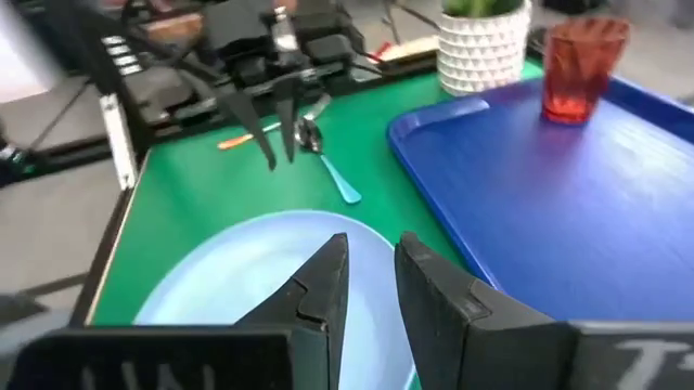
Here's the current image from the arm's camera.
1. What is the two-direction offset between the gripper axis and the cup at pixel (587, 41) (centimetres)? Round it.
Go 27 centimetres to the right and 8 centimetres up.
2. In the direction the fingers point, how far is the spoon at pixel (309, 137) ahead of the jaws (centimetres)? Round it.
About 43 centimetres, forward only.
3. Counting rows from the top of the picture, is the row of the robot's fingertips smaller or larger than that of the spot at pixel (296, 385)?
The row number is smaller for the robot's fingertips.
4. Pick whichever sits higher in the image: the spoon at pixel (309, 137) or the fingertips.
The spoon at pixel (309, 137) is higher in the image.
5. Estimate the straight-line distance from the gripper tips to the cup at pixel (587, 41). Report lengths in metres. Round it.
My estimate: 0.45 metres.
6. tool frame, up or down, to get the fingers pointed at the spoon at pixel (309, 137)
You'd move down.
